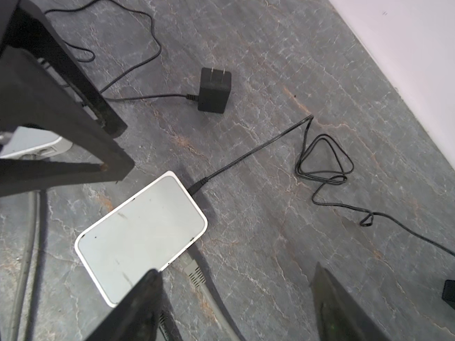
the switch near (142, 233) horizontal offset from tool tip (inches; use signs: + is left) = 3
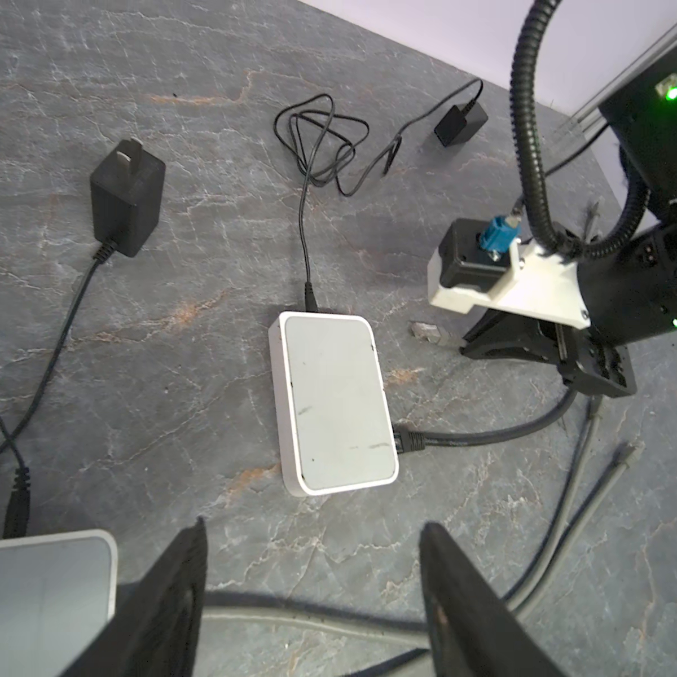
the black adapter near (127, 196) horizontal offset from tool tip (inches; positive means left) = 3
